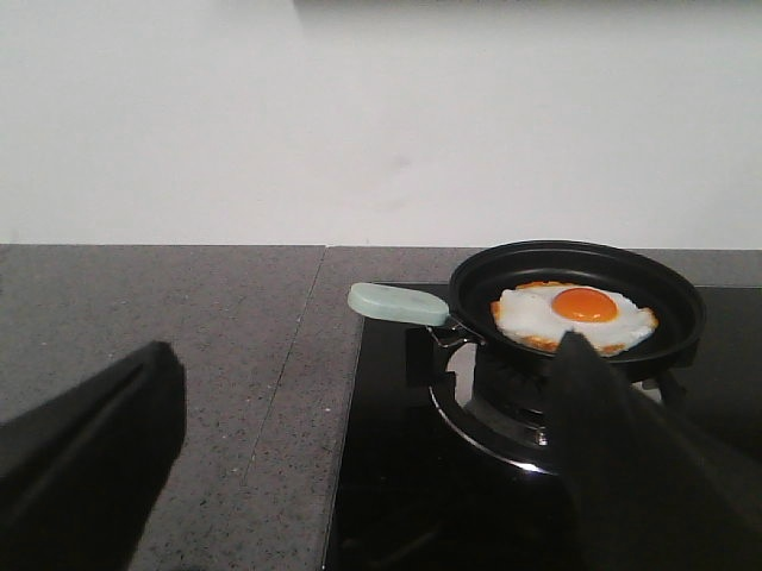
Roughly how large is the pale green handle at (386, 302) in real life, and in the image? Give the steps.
Actual size ~ 6.2 cm
Opposite edges: (348, 297), (448, 312)
Apparent size = sqrt((448 - 348)**2 + (312 - 297)**2) = 101 px
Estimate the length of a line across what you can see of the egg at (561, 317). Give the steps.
Actual size ~ 10.8 cm
Opposite edges: (492, 312), (657, 325)
Apparent size = sqrt((657 - 492)**2 + (325 - 312)**2) = 166 px
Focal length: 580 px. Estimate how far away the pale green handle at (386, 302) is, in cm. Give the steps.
Distance = focal length * actual size / apparent size = 580 * 6.2 / 101 = 35.6 cm
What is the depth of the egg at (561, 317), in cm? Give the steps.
Distance = focal length * actual size / apparent size = 580 * 10.8 / 166 = 37.7 cm
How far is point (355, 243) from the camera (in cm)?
69.6
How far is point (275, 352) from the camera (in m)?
0.50
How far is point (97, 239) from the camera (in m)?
0.71
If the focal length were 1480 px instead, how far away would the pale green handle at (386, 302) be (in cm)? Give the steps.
Distance = focal length * actual size / apparent size = 1480 * 6.2 / 101 = 90.9 cm
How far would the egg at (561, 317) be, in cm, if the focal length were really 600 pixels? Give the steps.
Distance = focal length * actual size / apparent size = 600 * 10.8 / 166 = 39.0 cm
